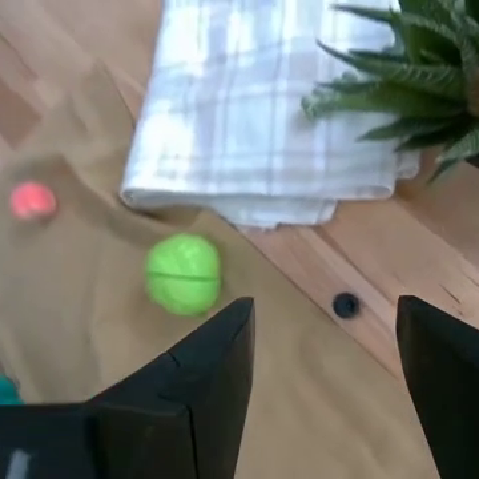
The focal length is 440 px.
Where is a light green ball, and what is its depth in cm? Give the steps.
Pixel: (182, 260)
Opposite edges: (183, 233), (183, 314)
Apparent size = 314 - 233 = 81 px
Actual size ≈ 5.2 cm
Depth = focal length × actual size / apparent size = 440 × 5.2 / 81 = 28.2 cm
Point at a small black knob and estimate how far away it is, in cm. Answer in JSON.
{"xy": [345, 304], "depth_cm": 25.2}
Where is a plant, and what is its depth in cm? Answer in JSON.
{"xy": [451, 79], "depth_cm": 16.8}
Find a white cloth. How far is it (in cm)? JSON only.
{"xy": [230, 155], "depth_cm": 29.0}
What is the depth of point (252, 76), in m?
0.294
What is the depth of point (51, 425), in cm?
3.6
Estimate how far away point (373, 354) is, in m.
0.248
